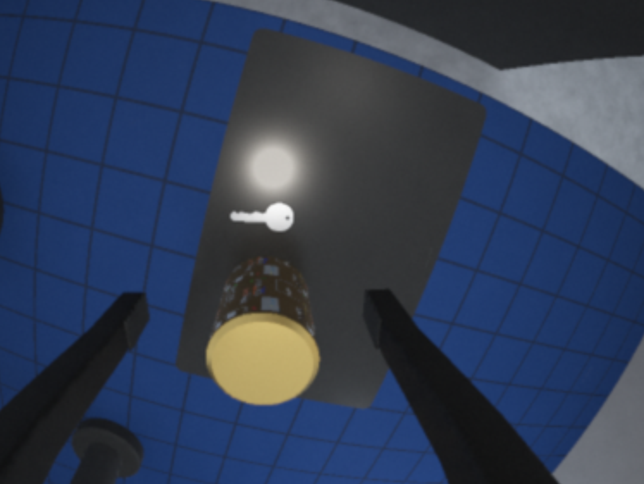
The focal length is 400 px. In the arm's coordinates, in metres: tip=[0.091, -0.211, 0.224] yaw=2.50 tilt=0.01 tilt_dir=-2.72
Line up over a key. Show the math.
Key: pixel (269, 216)
Spot straight below the gripper: (265, 203)
Gap right in the image ≈ 0.003 m
Gap up in the image ≈ -0.010 m
Image right, in the arm's axes = (cos(yaw), sin(yaw)) = (cos(2.50), sin(2.50)) = (-0.801, 0.598)
Image up, in the arm's axes = (-sin(yaw), cos(yaw)) = (-0.598, -0.801)
Move = gap right · image right + gap up · image up = 0.003 · (-0.801, 0.598) + (-0.010) · (-0.598, -0.801) = (0.004, 0.010) m
New position = tip + move = (0.091, -0.211) + (0.004, 0.010) = (0.095, -0.201) m
Length of the move = √(0.004² + 0.010²) = 0.011 m
Lined up before the move (within 0.02 m)? 0.011 < 0.02, so yes
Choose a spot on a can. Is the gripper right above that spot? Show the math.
Can: pixel (264, 335)
Spot straight below the gripper: (265, 203)
Gap right in the image ≈ 0.000 m
Gap up in the image ≈ -0.059 m
Image right, in the arm's axes = (cos(yaw), sin(yaw)) = (cos(2.50), sin(2.50)) = (-0.801, 0.598)
Image up, in the arm's axes = (-sin(yaw), cos(yaw)) = (-0.598, -0.801)
Move = gap right · image right + gap up · image up = 0.000 · (-0.801, 0.598) + (-0.059) · (-0.598, -0.801) = (0.035, 0.047) m
New position = tip + move = (0.091, -0.211) + (0.035, 0.047) = (0.126, -0.164) m
Length of the move = √(0.035² + 0.047²) = 0.059 m
Lined up (within 0.02 m)? 0.059 ≥ 0.02, so no
